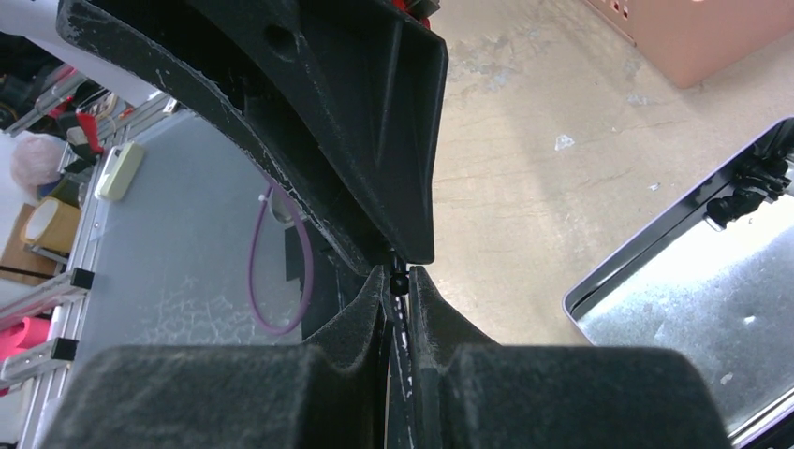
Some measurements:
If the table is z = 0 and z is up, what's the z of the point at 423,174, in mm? 217
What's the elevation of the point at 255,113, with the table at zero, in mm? 259
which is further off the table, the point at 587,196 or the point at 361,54 point at 361,54
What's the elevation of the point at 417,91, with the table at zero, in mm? 227
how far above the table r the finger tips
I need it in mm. 201
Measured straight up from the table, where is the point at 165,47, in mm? 285
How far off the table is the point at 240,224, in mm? 0
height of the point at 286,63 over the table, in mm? 272
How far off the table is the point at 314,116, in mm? 258
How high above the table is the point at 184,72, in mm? 277
